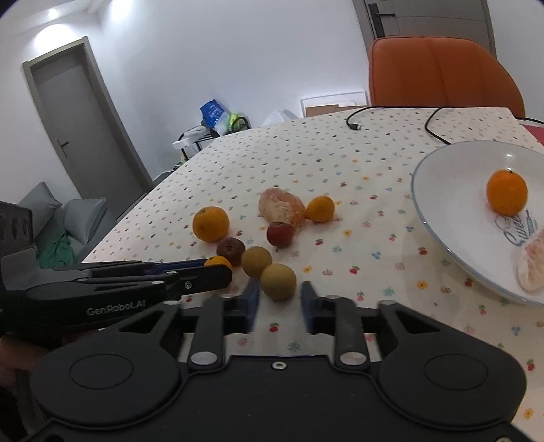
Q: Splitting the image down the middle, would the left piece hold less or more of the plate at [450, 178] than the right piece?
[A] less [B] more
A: A
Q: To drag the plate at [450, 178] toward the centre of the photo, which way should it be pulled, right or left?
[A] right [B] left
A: B
